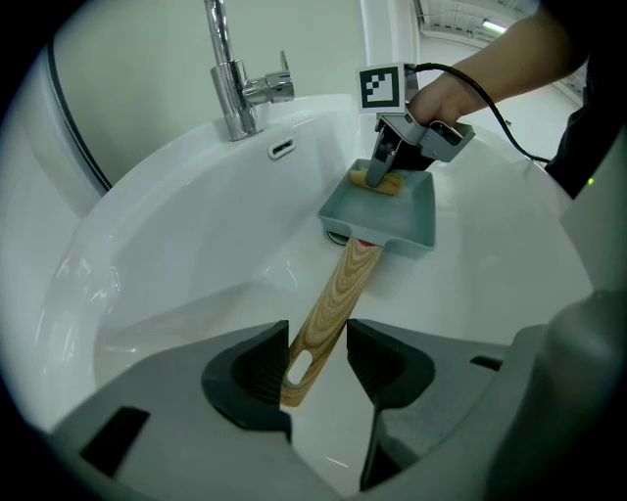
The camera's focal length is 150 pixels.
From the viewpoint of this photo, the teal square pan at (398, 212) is 24 centimeters away.
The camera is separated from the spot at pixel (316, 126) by 21 centimeters.
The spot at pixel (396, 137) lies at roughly 15 centimeters from the camera.
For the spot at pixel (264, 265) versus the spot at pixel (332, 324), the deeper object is the spot at pixel (264, 265).
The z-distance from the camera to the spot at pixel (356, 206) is 25 centimeters.
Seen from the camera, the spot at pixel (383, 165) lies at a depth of 19 centimeters.
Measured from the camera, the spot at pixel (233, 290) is 16 centimeters away.
